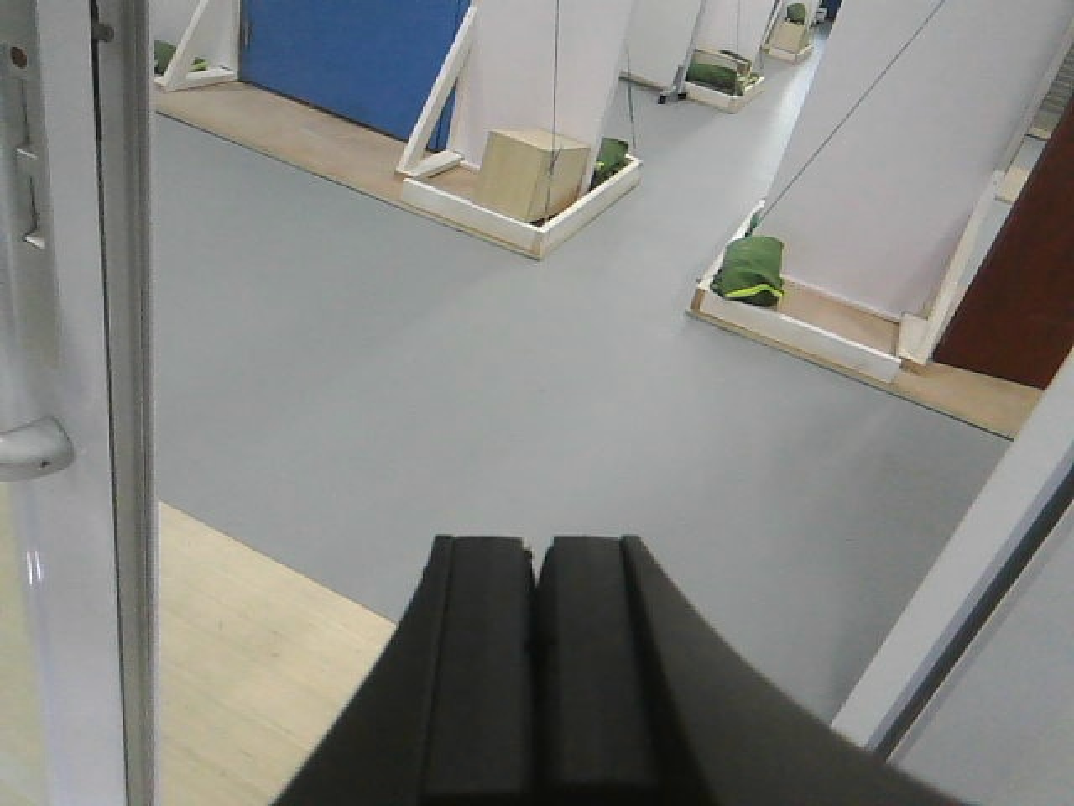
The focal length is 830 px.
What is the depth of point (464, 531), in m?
1.603
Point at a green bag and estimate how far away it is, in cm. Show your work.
Location: (750, 267)
Edges: (722, 262), (781, 275)
Apparent span = √((781 − 722)² + (275 − 262)²) = 60 px
Physical span ≈ 18.8 cm
Distance = focal length × physical span / apparent span = 830 × 18.8 / 60 = 260.1 cm
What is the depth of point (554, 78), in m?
2.991
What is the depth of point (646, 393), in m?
2.150
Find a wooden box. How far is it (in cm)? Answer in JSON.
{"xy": [532, 172], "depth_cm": 270.2}
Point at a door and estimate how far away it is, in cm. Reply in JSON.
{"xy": [66, 303], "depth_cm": 37.8}
